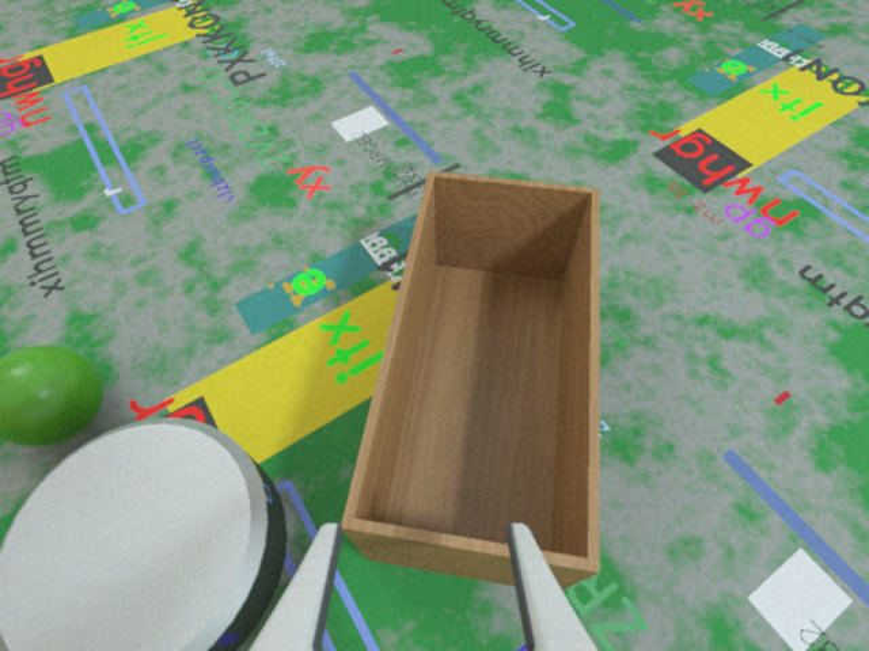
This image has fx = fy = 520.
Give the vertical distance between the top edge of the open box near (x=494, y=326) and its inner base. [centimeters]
About 5.8 centimeters
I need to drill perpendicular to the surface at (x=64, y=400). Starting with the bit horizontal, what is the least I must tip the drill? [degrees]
About 27°
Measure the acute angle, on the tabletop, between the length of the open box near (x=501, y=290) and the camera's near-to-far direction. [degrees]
About 11°
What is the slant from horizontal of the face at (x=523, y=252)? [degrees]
About 90°
